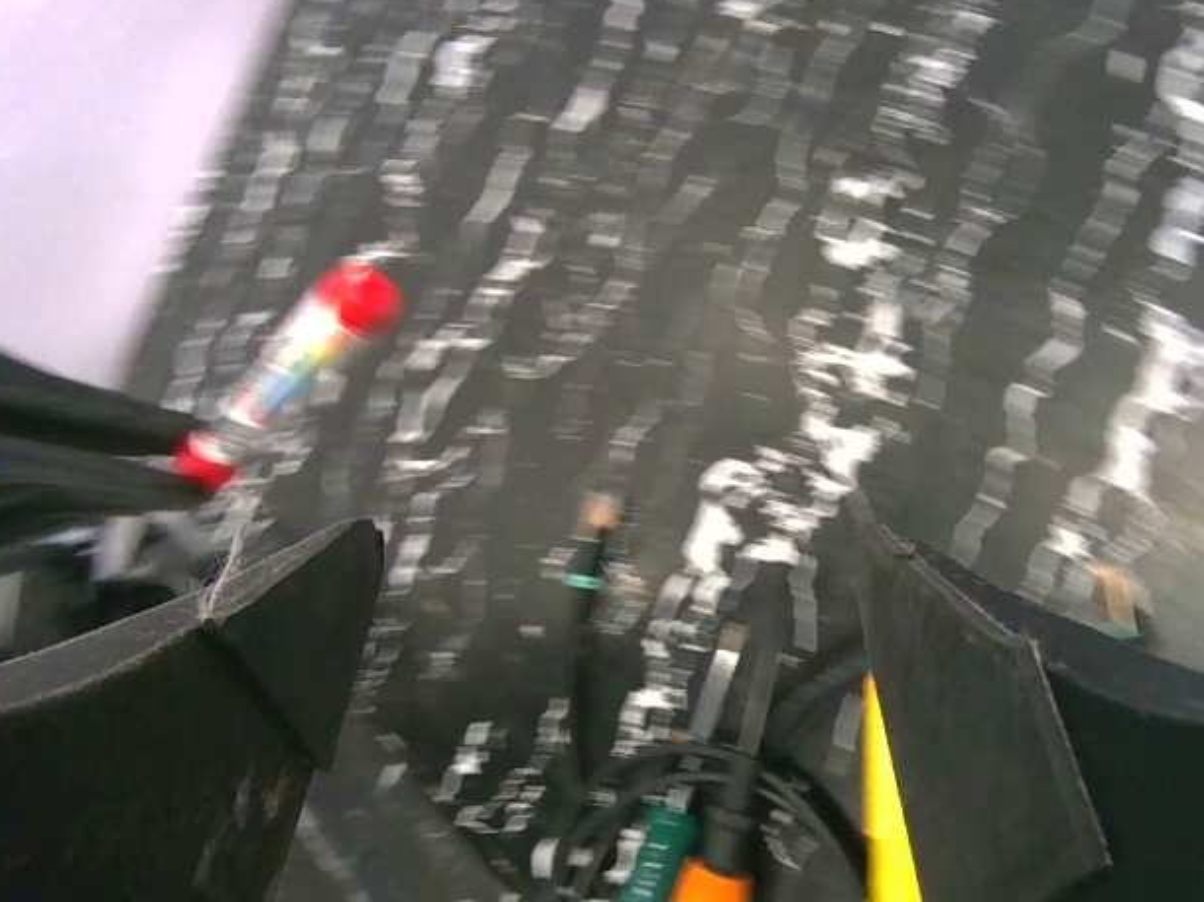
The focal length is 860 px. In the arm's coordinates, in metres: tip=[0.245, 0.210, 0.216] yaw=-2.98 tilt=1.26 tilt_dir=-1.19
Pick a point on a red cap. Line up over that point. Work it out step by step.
Red cap: at (357, 290)
Going straight down, the gripper lands at: (945, 629)
Error right in the image ≈ -0.027 m
Error up in the image ≈ 0.041 m
Image right, in the arm's axes = (cos(yaw), sin(yaw)) = (cos(-2.98), sin(-2.98)) = (-0.987, -0.161)
Image up, in the arm's axes = (-sin(yaw), cos(yaw)) = (0.161, -0.987)
Move = error right × image right + error up × image up = -0.027 × (-0.987, -0.161) + 0.041 × (0.161, -0.987) = (0.033, -0.036) m
New position = tip + move = (0.245, 0.210) + (0.033, -0.036) = (0.278, 0.174) m
Distance to move = √(0.033² + (-0.036)²) = 0.049 m
Already lined up (within 0.02 m)? 0.049 ≥ 0.02, so no
